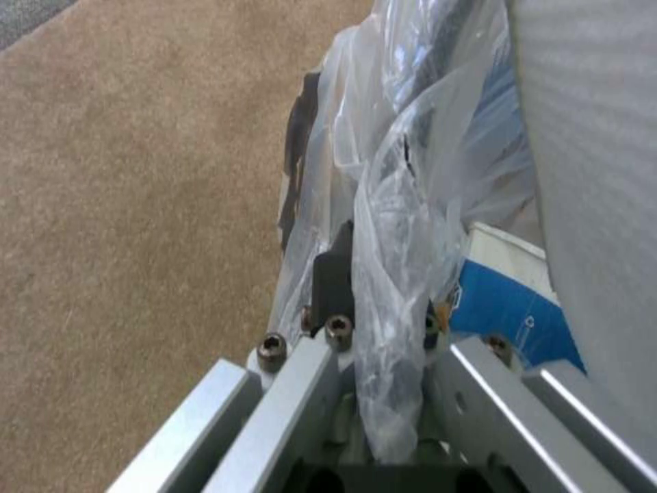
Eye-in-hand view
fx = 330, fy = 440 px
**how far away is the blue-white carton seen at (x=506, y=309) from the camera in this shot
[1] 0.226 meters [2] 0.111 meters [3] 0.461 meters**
1

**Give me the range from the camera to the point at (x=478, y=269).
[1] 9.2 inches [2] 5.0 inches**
1

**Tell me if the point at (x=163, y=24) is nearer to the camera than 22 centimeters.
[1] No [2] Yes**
1

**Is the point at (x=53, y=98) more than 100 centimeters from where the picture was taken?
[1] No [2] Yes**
1

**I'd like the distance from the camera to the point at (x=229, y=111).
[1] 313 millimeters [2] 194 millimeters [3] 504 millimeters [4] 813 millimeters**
3

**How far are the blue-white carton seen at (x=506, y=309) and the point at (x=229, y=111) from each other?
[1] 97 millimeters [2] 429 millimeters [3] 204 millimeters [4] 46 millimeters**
2

